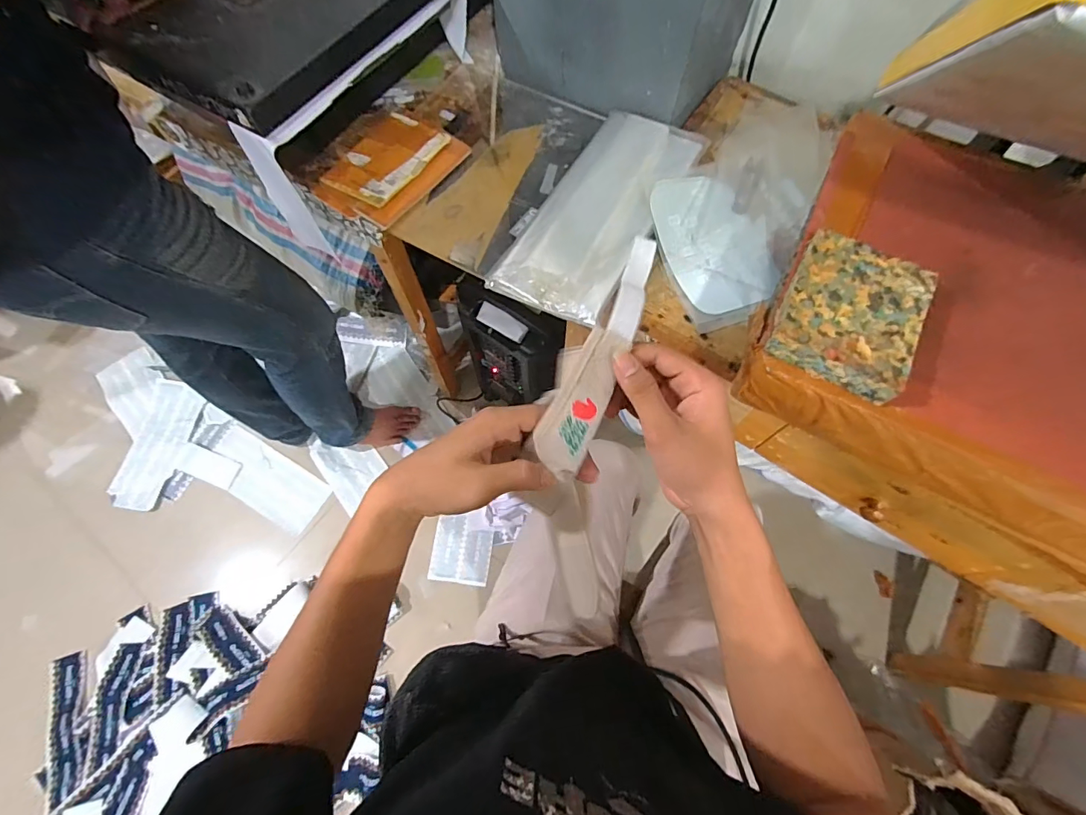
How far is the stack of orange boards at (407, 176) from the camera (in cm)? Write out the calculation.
Edge pixels: (428, 122), (351, 220)
Actual size ≈ 17.6 cm
Apparent size = √((428 − 351)² + (220 − 122)²) = 125 px
Focal length ≈ 470 px
Depth = focal length × actual size ÷ apparent size = 470 × 17.6 ÷ 125 = 66.2 cm
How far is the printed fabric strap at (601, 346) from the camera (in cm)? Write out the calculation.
Edge pixels: (643, 237), (549, 471)
Actual size ≈ 19.4 cm
Apparent size = √((643 − 549)² + (471 − 237)²) = 252 px
Depth = focal length × actual size ÷ apparent size = 470 × 19.4 ÷ 252 = 36.2 cm
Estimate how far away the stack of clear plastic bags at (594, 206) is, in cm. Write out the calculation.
Edge pixels: (652, 120), (534, 309)
Actual size ≈ 29.9 cm
Apparent size = √((652 − 534)² + (309 − 120)²) = 223 px
Depth = focal length × actual size ÷ apparent size = 470 × 29.9 ÷ 223 = 63.0 cm
